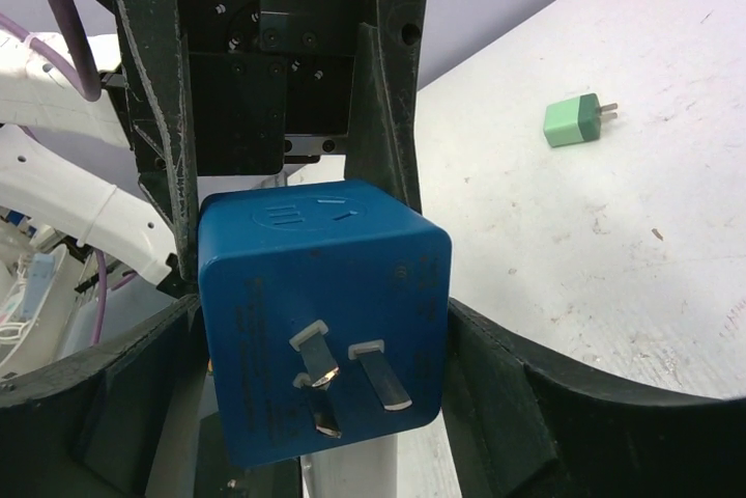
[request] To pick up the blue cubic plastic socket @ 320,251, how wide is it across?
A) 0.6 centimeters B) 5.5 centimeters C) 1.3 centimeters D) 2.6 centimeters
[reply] B) 5.5 centimeters
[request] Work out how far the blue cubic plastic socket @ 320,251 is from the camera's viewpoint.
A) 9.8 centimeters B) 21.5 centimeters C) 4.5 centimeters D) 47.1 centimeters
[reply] A) 9.8 centimeters
